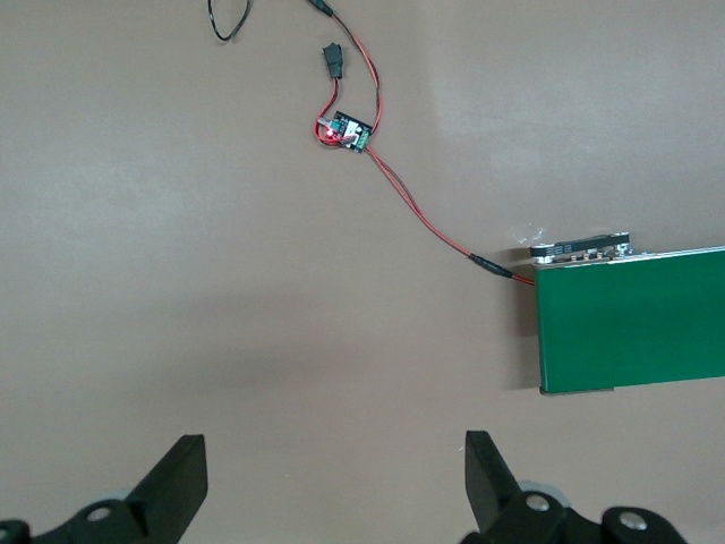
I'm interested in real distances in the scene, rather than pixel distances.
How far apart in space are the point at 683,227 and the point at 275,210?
513 mm

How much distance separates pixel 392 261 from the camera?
0.569m

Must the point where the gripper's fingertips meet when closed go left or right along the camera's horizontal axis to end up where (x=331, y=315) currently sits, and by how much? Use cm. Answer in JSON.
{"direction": "left", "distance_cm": 3.6}

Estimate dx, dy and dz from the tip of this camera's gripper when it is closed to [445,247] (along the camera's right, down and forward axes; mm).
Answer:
(112, -100, 398)

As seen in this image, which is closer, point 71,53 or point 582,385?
point 582,385

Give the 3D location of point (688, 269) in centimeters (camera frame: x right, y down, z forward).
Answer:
(35.7, -0.9, 48.1)

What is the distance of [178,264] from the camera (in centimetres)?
58.4

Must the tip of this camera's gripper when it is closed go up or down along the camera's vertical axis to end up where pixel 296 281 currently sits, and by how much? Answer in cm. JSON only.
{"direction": "up", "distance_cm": 5.6}

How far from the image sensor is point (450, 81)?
530 mm

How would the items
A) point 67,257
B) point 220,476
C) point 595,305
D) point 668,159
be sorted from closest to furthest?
1. point 595,305
2. point 668,159
3. point 67,257
4. point 220,476

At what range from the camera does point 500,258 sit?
56.1 cm

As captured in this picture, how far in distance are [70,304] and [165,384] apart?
6.70 inches

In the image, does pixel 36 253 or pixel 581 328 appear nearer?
pixel 581 328

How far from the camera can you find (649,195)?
538 millimetres

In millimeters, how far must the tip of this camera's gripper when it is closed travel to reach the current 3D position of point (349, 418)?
462

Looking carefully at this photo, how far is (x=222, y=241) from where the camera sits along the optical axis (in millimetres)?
576

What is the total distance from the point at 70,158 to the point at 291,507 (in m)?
0.565

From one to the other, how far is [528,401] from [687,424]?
0.213 meters

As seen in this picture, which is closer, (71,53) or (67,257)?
(71,53)

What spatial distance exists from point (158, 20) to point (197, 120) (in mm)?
125

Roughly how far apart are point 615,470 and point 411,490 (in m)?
0.281

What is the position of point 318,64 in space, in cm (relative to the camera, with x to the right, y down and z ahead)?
(-5.8, -26.0, 53.4)

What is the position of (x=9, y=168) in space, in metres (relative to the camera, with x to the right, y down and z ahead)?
(-0.468, -0.143, 0.572)

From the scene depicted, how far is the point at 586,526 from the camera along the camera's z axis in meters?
0.103

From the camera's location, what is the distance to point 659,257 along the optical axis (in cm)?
48.2

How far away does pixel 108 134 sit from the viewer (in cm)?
55.9

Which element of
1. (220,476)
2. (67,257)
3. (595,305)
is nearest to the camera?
(595,305)
